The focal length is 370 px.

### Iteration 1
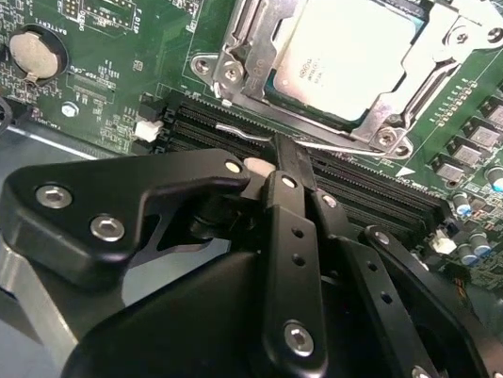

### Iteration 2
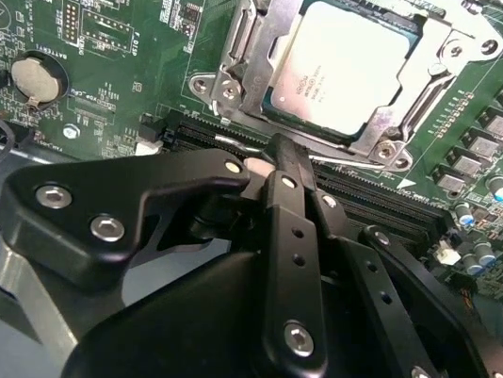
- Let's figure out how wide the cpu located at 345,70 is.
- About 44 mm.
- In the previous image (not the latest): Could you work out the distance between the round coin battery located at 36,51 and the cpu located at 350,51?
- approx 126 mm
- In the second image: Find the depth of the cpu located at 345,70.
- About 137 mm.
